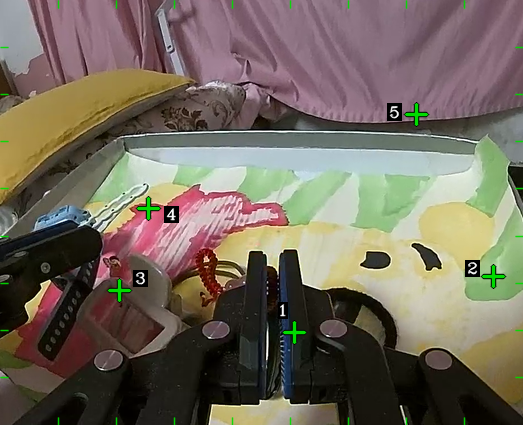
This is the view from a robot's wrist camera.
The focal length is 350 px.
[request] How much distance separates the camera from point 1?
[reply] around 0.082 meters
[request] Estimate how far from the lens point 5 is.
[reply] around 1.111 meters
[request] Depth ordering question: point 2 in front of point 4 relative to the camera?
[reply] yes
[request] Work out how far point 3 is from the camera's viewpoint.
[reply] around 0.168 meters
